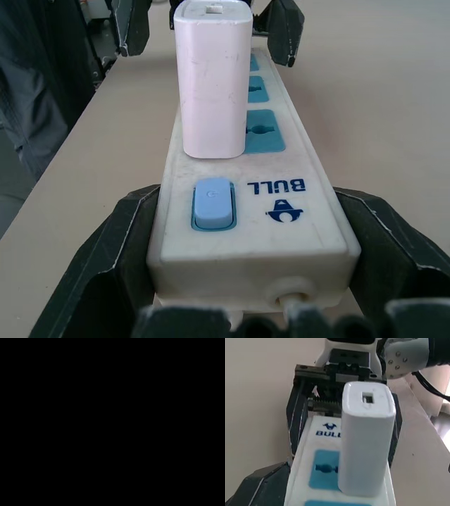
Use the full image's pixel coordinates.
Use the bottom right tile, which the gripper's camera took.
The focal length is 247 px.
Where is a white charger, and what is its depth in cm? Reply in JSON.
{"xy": [366, 436], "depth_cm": 10.7}
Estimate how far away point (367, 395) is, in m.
0.118
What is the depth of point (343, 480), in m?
0.121
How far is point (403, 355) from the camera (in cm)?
27.9
